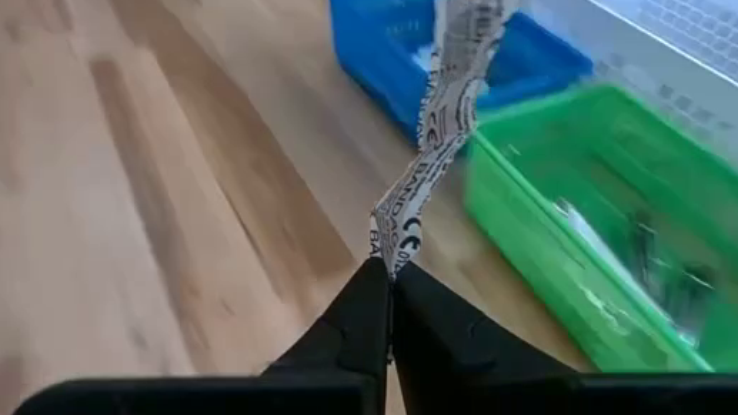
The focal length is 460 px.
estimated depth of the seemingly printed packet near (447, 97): 10 cm
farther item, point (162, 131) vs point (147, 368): Point (162, 131)
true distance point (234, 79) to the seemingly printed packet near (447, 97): 25 cm
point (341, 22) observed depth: 31 cm
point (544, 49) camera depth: 30 cm
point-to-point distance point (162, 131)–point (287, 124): 8 cm
